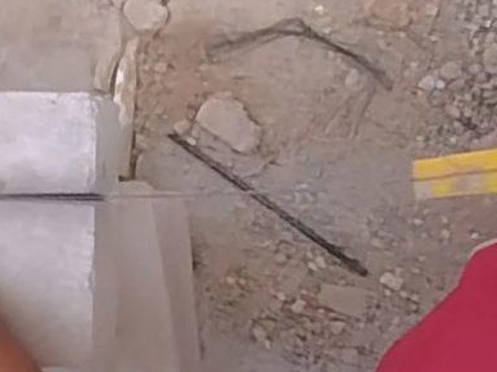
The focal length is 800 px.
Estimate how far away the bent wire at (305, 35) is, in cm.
68.2
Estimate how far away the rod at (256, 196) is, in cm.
68.0
